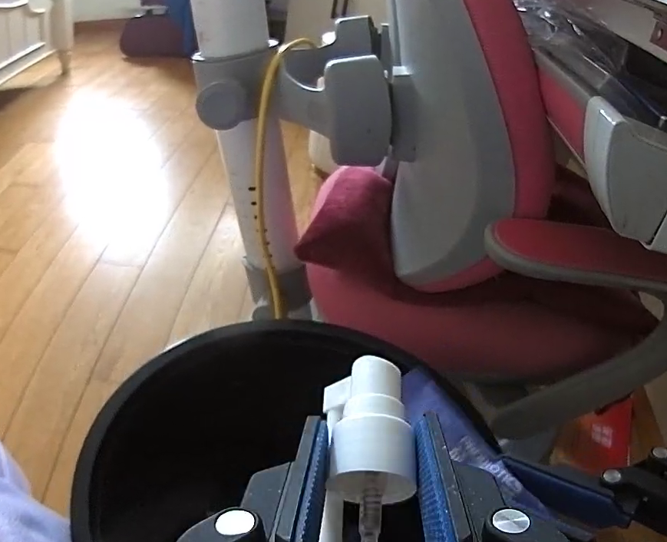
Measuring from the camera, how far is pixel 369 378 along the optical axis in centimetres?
12.3

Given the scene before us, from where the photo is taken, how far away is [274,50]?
434 millimetres

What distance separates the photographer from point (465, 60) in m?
0.264

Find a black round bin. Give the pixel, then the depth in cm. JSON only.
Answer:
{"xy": [109, 446], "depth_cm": 25.1}

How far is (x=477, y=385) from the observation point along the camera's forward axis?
45.2 centimetres

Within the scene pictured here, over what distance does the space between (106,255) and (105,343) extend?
0.901ft

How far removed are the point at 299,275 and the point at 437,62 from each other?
0.355 metres

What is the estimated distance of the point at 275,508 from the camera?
8.2cm

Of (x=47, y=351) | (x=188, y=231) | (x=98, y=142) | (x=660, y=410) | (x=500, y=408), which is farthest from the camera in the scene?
(x=98, y=142)

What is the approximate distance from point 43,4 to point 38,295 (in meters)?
1.697

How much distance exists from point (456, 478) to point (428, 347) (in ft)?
1.137

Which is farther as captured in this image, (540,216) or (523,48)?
(540,216)

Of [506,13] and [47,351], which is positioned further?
[47,351]

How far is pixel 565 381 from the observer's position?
1.284 feet

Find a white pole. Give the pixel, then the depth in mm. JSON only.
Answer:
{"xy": [224, 1], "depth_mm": 395}

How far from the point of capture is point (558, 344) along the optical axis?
39.2 centimetres

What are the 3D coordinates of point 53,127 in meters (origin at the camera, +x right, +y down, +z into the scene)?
(-1.063, -0.569, 1.523)

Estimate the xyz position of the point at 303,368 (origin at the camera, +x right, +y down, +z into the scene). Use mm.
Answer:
(-23, 72, 347)

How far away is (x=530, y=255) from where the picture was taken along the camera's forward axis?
283 millimetres
